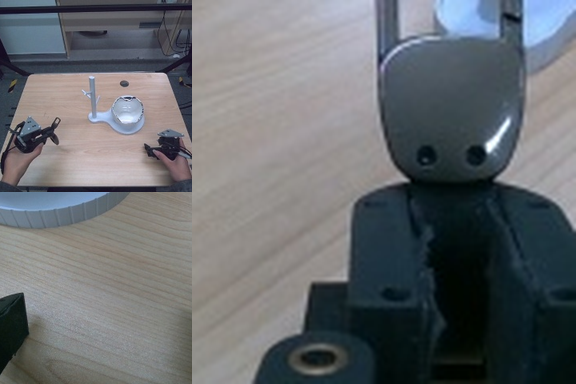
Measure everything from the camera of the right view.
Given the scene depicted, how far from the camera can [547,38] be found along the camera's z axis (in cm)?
30.4

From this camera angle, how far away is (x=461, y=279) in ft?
0.361

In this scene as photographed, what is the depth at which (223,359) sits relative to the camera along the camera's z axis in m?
0.242

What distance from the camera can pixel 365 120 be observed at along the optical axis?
301 mm

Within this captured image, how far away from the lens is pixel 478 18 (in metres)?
0.308

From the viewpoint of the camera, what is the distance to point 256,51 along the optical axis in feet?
1.085

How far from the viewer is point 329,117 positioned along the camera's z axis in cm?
30.3
